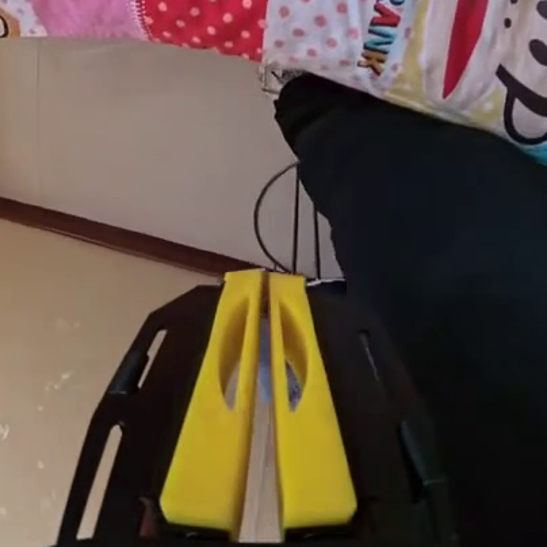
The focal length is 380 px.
Which is the more distant of pixel (248, 123) and pixel (54, 167)?
Pixel (54, 167)
How do pixel (197, 95) and pixel (390, 481) compare, which is closer to the camera?
Pixel (390, 481)
Which lies at the greater depth: pixel (249, 249) or pixel (504, 140)?
Pixel (249, 249)
Pixel (45, 56) — depth?
Approx. 0.805 meters
